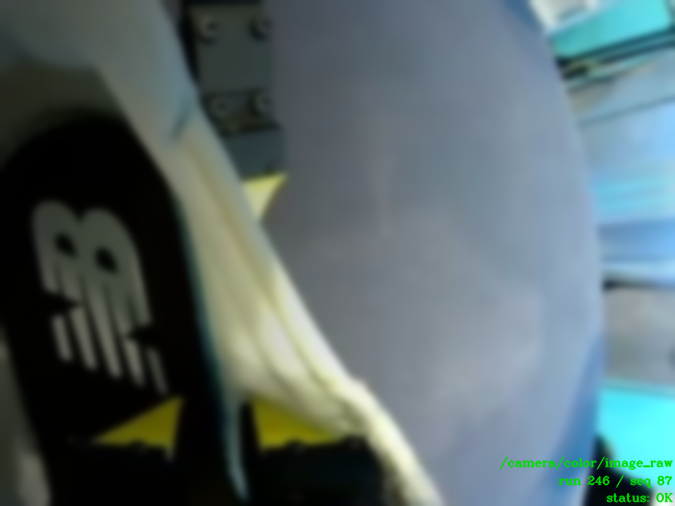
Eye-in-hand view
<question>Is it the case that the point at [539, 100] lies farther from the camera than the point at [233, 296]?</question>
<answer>Yes.</answer>
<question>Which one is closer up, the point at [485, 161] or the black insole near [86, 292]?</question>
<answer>black insole near [86, 292]</answer>
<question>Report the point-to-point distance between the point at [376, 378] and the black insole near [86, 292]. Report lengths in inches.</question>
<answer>5.5</answer>
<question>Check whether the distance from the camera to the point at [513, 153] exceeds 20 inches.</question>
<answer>No.</answer>
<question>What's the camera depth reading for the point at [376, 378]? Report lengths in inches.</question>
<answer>7.6</answer>
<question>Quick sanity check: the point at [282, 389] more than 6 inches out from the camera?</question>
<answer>No.</answer>
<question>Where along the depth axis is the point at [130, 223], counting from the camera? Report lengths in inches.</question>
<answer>3.9</answer>
